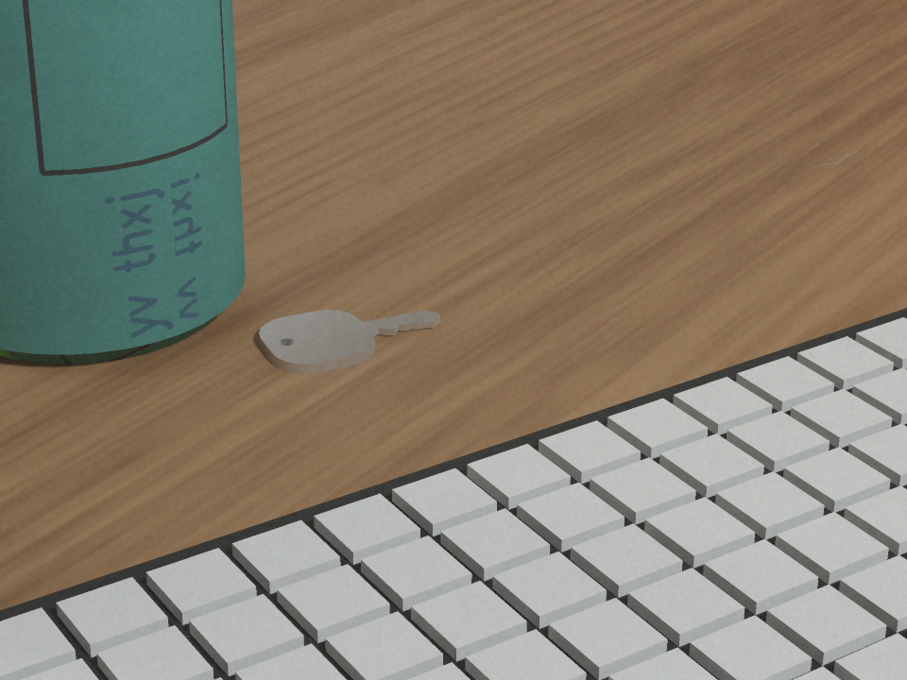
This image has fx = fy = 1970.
Estimate the distance between the camera and the key at pixel (331, 338). Use millimeters. Answer in JSON.
Answer: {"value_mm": 507}
Is it pixel (436, 460) or pixel (552, 140) that's closer to the camera? Answer in JSON.
Answer: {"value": "pixel (436, 460)"}
1100 millimetres: is pixel (229, 30) farther than that from the camera? Answer in JSON.
Answer: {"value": false}
Please determine how far apart the key at pixel (331, 338) and pixel (622, 351) are. Use millimeters. Answer in JSON.
Answer: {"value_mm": 75}
From where this photo was taken, how far away is pixel (729, 314) (millimeters)? Answer in JSON.
Answer: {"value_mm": 527}
Let me know the depth of pixel (24, 461). Use millimeters. Answer in JSON.
Answer: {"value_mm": 458}
Tell me the distance from the viewpoint to pixel (622, 351). Use millimeters. Answer in JSON.
Answer: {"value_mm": 508}
